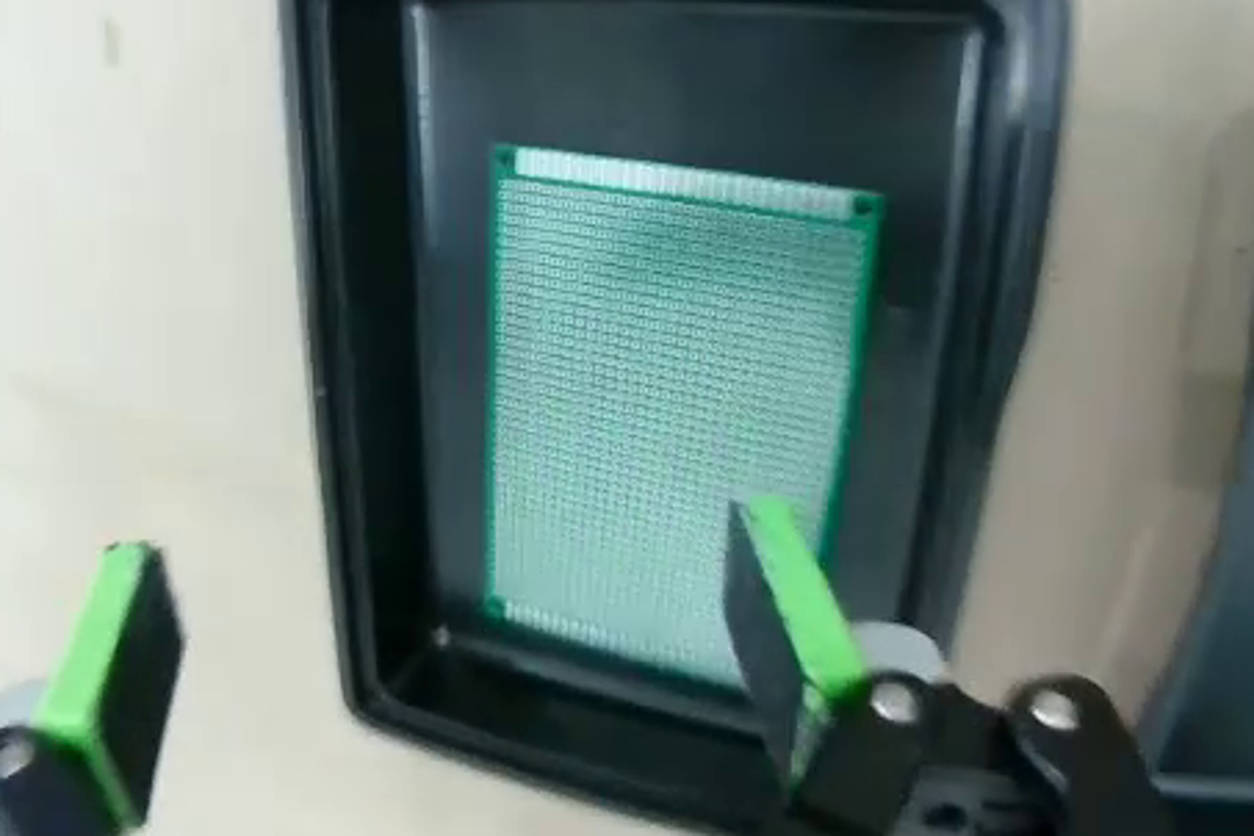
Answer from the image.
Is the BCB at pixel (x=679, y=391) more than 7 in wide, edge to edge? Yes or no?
No.
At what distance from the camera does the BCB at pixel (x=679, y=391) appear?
Close to 20 cm.
